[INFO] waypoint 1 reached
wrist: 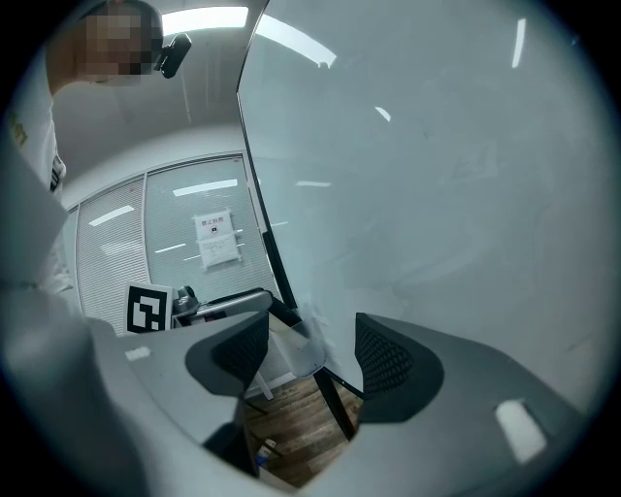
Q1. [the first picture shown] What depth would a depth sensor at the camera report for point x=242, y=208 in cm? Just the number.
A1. 127.5

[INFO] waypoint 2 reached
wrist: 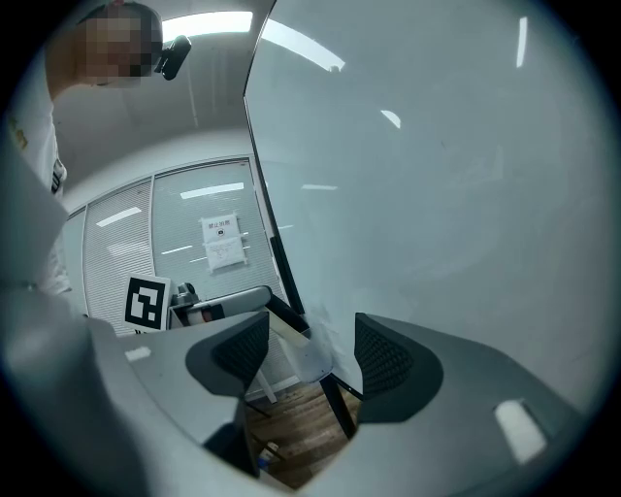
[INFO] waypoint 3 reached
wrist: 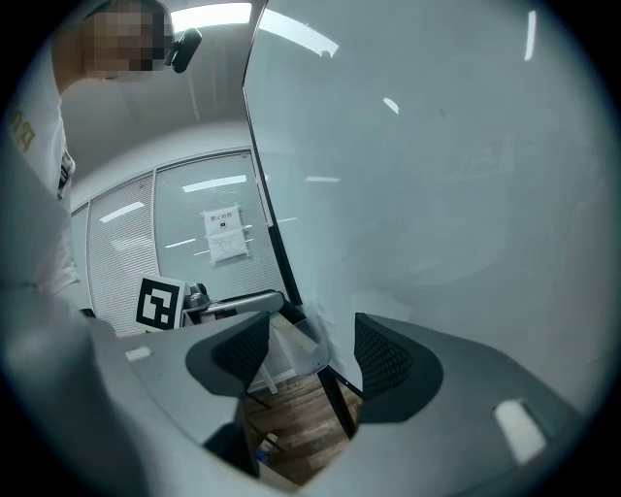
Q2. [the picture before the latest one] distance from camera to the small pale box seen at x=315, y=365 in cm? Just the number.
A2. 18.7

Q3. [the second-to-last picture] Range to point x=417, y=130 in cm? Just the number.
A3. 6.3

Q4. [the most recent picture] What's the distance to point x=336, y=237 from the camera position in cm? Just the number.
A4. 14.2

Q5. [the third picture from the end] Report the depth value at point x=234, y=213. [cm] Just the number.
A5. 123.5

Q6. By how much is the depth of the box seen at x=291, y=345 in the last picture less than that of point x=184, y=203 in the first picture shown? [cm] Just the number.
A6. 86.8

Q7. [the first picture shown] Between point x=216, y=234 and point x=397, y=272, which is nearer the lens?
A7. point x=397, y=272

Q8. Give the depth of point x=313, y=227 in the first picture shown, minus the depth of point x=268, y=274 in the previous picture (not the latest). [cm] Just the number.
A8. -107.8

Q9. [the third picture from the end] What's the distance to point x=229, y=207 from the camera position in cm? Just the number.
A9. 122.7

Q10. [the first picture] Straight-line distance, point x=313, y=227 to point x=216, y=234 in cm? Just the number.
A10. 125.8

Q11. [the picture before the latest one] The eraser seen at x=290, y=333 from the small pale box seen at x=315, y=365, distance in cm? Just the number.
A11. 6.8

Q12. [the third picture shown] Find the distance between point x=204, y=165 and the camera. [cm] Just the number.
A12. 118.3

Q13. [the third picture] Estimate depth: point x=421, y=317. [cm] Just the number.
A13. 8.0

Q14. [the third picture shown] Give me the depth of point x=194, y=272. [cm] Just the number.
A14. 102.9

